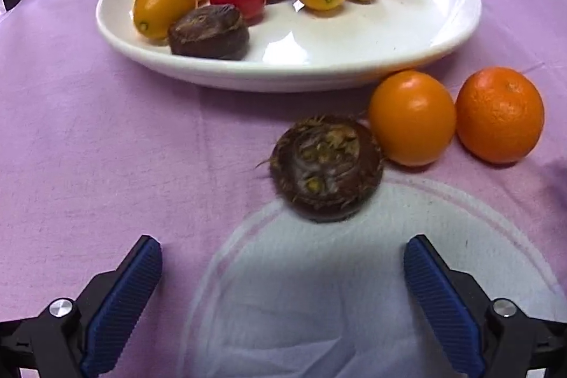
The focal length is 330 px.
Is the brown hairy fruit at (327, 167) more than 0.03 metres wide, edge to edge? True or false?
True.
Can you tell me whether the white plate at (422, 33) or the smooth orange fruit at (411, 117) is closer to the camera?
smooth orange fruit
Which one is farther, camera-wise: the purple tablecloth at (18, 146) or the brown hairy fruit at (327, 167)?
purple tablecloth
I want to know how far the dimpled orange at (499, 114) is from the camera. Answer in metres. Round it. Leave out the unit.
0.12
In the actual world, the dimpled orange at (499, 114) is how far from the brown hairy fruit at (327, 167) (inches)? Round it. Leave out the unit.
3
